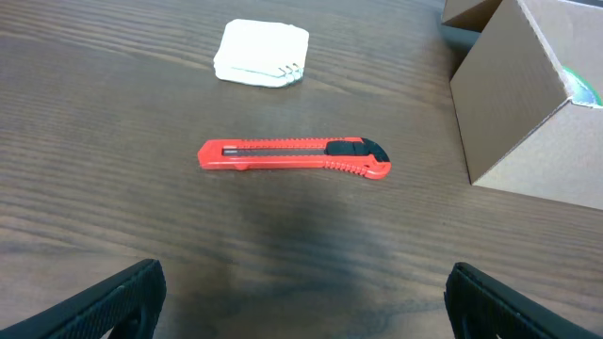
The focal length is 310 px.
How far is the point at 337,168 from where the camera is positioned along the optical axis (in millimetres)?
238

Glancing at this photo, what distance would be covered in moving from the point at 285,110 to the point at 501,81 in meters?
0.171

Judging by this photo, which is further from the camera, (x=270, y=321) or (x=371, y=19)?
(x=371, y=19)

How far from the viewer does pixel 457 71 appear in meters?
0.310

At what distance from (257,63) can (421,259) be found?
0.207 m

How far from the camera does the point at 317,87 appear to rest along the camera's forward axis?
295 millimetres

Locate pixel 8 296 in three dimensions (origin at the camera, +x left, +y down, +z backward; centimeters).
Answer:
(16.2, 6.9, -16.6)

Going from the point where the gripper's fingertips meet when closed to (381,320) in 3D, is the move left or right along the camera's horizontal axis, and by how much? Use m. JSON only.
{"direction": "right", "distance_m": 0.047}

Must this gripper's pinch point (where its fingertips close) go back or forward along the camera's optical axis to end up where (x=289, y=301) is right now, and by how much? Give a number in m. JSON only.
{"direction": "forward", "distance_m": 0.089}

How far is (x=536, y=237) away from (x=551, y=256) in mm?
16

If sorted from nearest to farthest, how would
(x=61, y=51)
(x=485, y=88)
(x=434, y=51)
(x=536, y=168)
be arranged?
(x=536, y=168)
(x=485, y=88)
(x=61, y=51)
(x=434, y=51)

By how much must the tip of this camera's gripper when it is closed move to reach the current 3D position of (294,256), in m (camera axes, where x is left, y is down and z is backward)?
(0.006, 0.023, -0.105)

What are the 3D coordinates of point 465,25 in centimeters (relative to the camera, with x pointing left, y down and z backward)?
(-18.5, -16.6, -34.9)

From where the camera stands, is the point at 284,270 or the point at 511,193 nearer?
the point at 284,270

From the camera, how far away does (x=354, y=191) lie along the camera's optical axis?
23.5cm

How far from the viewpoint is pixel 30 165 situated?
0.209 metres

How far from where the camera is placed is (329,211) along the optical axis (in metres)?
0.222

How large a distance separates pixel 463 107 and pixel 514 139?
0.087 m

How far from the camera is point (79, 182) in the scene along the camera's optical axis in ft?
0.680

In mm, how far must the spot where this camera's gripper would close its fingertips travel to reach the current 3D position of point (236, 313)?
103

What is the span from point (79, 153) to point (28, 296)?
98 millimetres

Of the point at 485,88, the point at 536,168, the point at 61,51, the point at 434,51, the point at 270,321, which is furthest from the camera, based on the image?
the point at 434,51

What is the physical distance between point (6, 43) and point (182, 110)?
17.5cm

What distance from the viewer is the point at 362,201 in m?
0.231

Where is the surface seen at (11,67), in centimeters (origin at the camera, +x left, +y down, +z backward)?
(24.7, -8.7, -25.6)

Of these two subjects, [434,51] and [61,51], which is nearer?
[61,51]

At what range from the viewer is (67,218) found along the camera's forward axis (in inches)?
7.58
